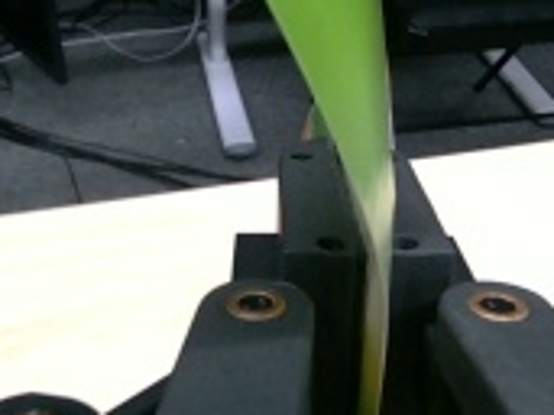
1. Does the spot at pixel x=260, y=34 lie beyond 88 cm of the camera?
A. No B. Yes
B
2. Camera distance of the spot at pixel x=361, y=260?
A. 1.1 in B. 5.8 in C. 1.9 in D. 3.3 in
D
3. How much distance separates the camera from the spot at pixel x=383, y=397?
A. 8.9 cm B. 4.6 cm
A
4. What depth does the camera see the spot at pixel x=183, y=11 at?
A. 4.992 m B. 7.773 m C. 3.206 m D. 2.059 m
D
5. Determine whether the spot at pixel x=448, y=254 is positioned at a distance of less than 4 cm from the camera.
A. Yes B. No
B
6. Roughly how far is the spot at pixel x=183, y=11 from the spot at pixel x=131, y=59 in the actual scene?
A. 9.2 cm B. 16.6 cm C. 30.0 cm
C
